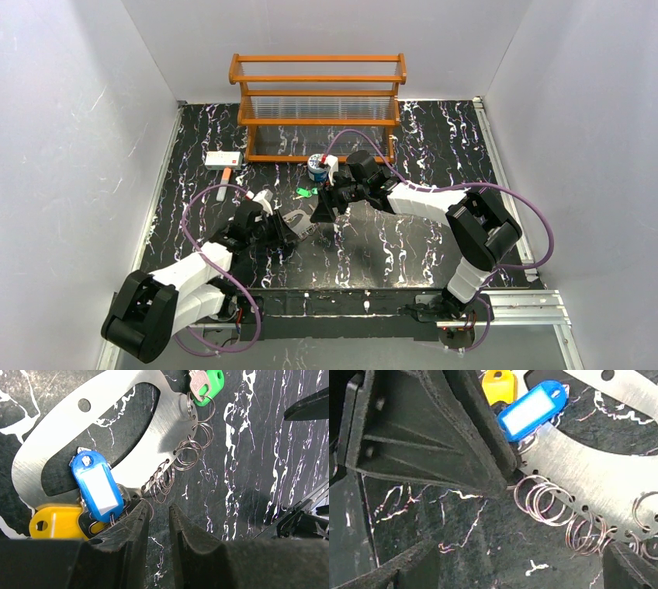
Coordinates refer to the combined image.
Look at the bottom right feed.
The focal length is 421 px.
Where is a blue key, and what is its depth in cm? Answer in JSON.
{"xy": [532, 410], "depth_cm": 25.2}
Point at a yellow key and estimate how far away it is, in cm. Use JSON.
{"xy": [499, 385], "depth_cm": 27.0}
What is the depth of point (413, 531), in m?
0.30
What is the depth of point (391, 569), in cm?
11.6
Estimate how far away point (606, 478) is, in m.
0.23
